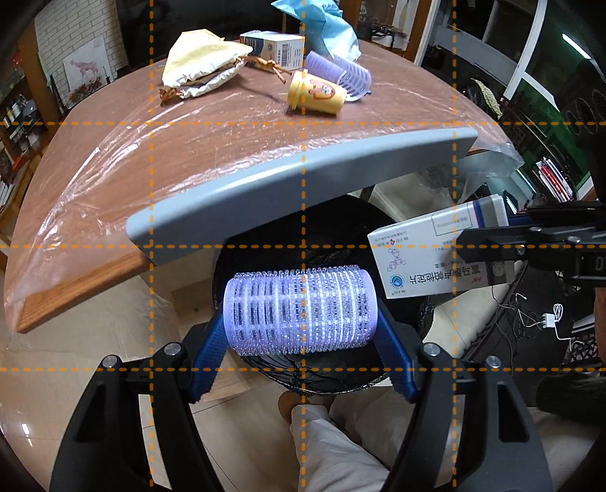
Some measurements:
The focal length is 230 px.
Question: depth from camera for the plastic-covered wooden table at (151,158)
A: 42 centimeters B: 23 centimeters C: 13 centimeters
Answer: C

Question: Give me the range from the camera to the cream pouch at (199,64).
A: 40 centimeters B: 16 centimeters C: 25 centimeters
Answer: B

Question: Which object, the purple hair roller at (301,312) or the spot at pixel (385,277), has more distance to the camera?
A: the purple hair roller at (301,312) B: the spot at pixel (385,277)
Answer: B

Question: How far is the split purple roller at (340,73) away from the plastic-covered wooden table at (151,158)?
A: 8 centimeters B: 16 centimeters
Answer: B

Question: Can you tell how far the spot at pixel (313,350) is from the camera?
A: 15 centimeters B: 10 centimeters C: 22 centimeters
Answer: B

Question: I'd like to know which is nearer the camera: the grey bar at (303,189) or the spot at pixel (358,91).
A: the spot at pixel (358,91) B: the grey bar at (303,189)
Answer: B

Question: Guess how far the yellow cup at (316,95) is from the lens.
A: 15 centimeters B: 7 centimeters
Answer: A

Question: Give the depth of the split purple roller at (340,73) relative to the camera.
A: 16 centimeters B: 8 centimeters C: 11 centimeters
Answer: A

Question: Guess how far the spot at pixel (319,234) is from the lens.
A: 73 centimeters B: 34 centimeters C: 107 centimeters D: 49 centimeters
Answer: B

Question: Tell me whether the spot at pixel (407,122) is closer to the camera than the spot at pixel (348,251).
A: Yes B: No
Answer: A

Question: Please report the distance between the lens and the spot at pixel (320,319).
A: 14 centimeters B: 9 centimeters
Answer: B

